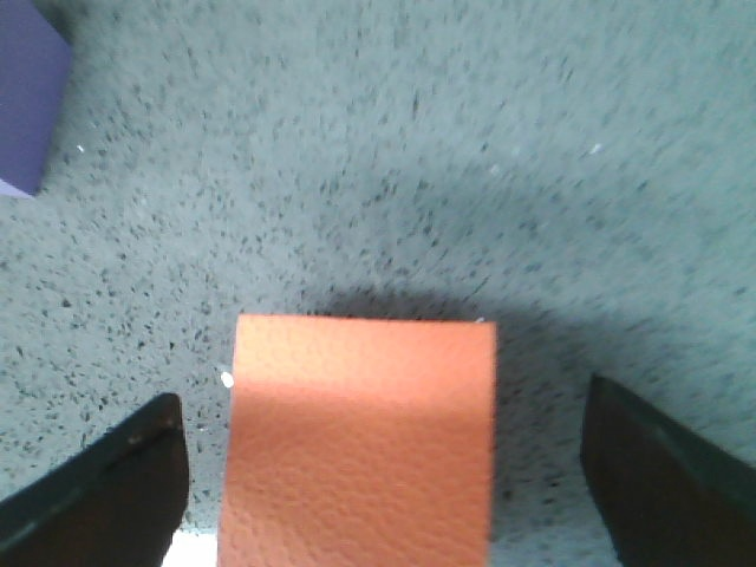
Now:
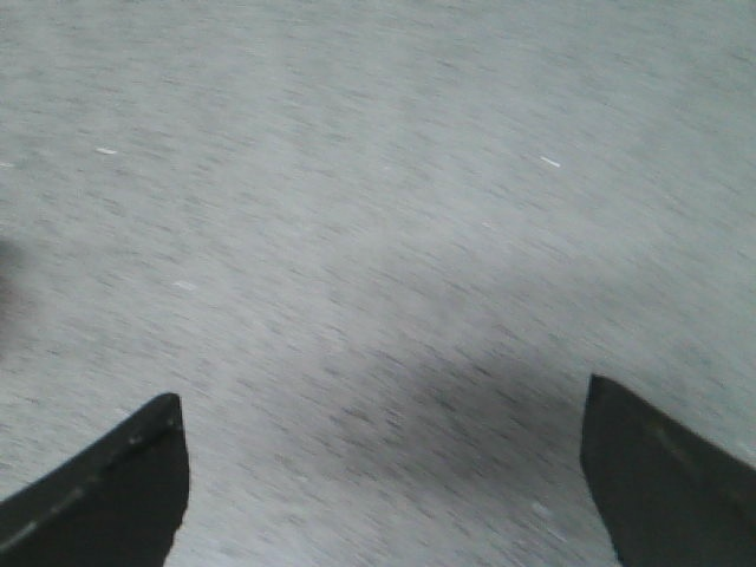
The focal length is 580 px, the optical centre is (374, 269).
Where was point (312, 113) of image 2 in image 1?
out of view
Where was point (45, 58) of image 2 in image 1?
out of view
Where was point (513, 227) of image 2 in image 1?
out of view
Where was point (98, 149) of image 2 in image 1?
[595, 146]
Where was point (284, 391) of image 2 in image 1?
out of view
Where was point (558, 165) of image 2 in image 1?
out of view
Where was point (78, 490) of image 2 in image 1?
on the gripper
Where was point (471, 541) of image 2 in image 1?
out of view
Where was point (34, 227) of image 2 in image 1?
[519, 274]
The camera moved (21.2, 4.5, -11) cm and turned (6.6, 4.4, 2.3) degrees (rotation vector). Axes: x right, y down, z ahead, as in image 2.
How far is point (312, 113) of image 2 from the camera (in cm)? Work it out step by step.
Match in image 1: out of view, so can't triangulate
Depth ≈ 33.4 cm
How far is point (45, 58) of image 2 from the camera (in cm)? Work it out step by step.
Match in image 1: out of view, so can't triangulate
Depth ≈ 34.4 cm
